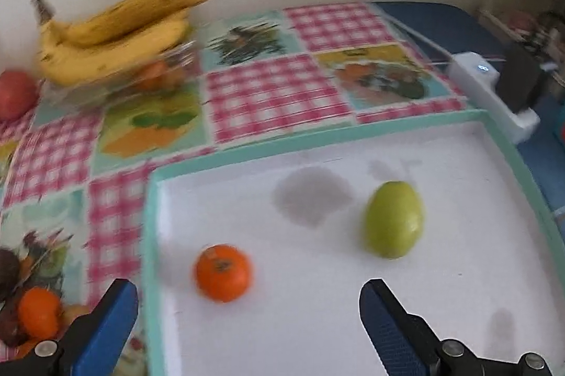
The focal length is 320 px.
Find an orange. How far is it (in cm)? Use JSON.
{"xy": [223, 268], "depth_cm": 17.9}
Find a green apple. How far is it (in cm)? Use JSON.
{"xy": [394, 216], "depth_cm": 17.8}
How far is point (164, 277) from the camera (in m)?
0.21
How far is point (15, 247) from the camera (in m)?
0.25
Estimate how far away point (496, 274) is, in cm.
17.4
